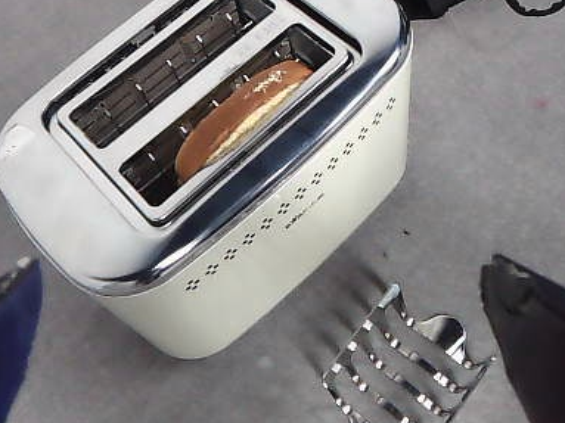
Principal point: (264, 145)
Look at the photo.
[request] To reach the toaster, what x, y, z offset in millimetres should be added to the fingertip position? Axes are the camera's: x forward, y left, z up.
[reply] (215, 39, -34)
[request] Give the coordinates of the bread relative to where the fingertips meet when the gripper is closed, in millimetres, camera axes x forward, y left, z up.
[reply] (242, 18, 40)
